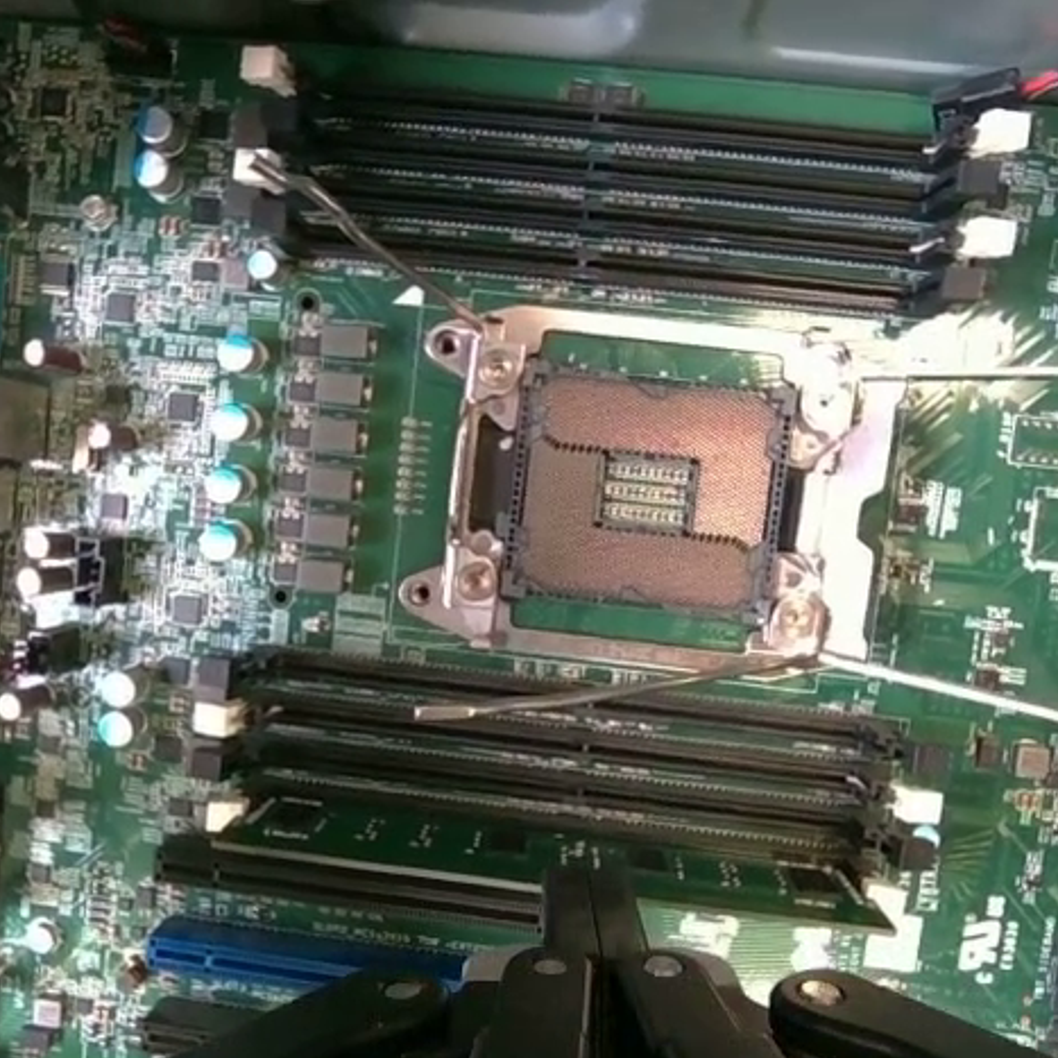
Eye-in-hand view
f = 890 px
1. What width must the gripper clear to close on the CPU socket, in cm? Round it. Answer in a sentence.
Edge to edge, the CPU socket spans 6 centimeters.
2. Depth to the green motherboard, please. (Unit: cm) Round it. Answer in a sentence.
From the lens, the green motherboard is about 19 centimeters away.
3. distance from camera to the CPU socket, in cm? Round it. Answer in a sentence.
The CPU socket has a depth from the camera of 20 centimeters.
4. For the log: distance between the CPU socket at (646, 481) and the green motherboard at (1054, 542), in cm? Round it. Answer in a sentence.
The direct distance between the CPU socket and the green motherboard works out to 9 centimeters.
